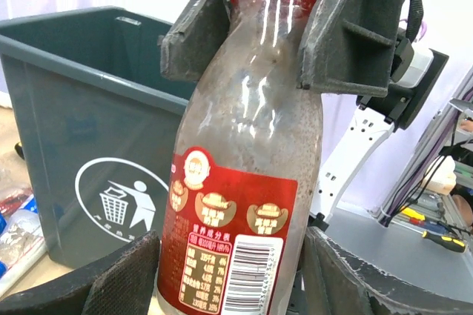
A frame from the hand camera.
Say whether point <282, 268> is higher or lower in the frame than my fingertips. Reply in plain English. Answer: In the frame, point <282, 268> appears lower than the fingertips.
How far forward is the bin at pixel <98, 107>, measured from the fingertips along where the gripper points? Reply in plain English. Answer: Counting only the direction the gripper points, the bin at pixel <98, 107> is ahead of the jaw tips by 0.172 m.
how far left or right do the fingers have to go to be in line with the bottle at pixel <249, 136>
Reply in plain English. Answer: Relative to the jaws, the side-to-side position of the bottle at pixel <249, 136> is 0.007 m to the right.
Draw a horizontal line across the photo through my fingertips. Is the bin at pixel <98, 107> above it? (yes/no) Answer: Yes.
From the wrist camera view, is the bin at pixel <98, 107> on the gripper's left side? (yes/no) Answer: yes
